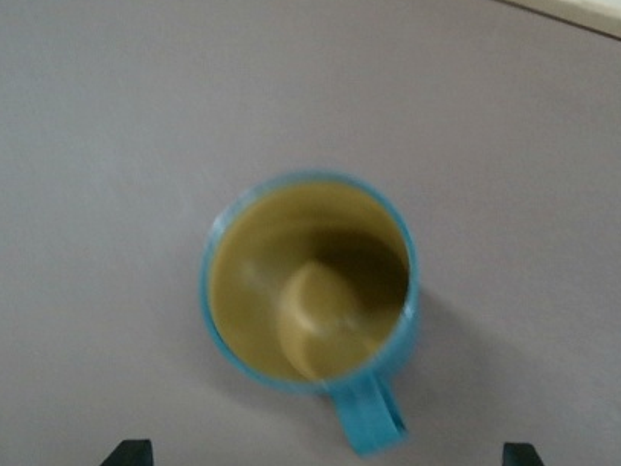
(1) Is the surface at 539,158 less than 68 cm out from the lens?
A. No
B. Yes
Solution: B.
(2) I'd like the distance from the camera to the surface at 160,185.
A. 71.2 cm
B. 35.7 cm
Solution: B.
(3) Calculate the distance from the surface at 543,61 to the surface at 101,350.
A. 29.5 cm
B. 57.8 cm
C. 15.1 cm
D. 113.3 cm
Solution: A.
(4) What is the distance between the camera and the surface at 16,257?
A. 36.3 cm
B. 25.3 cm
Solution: A.
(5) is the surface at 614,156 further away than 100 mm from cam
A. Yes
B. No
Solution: A.
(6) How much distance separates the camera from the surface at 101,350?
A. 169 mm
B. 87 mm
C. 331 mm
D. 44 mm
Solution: C.
